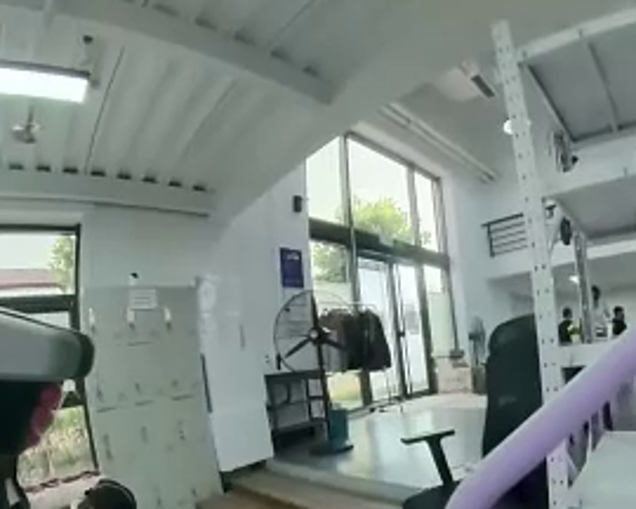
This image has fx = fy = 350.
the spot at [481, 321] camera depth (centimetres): 550.6
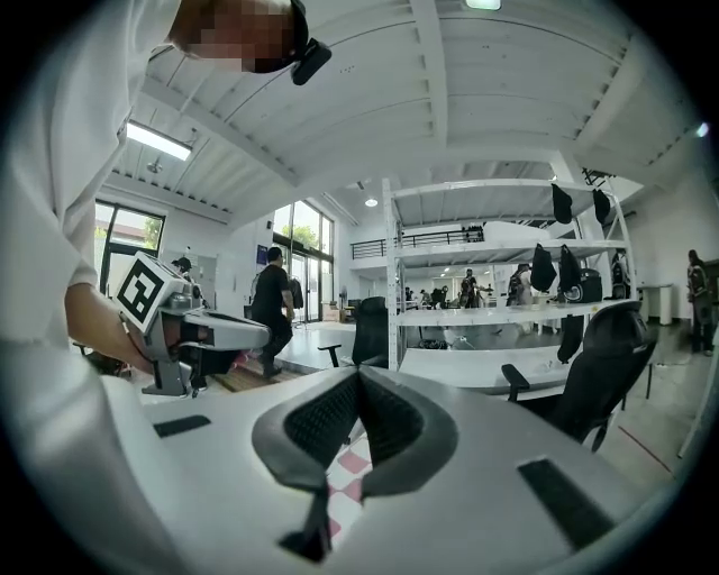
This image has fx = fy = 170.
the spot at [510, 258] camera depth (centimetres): 112.3
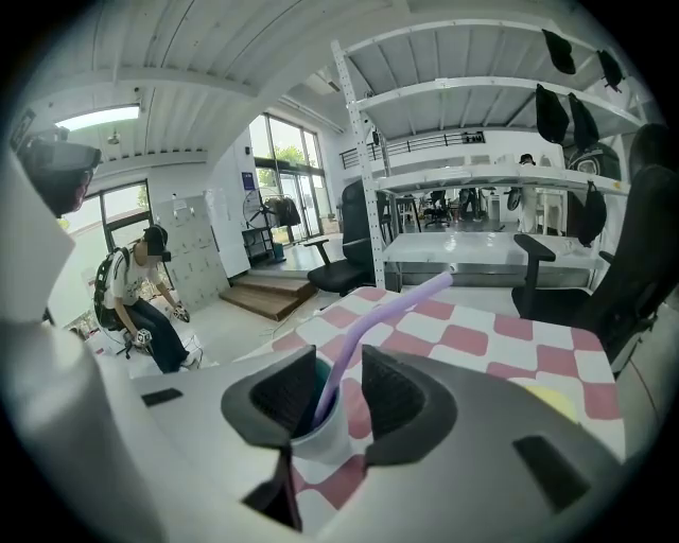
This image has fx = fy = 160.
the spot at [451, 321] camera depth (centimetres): 27.6
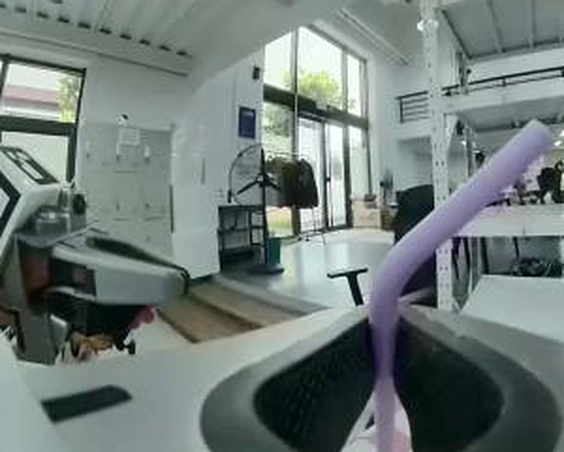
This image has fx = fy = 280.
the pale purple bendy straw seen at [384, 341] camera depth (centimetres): 9.3
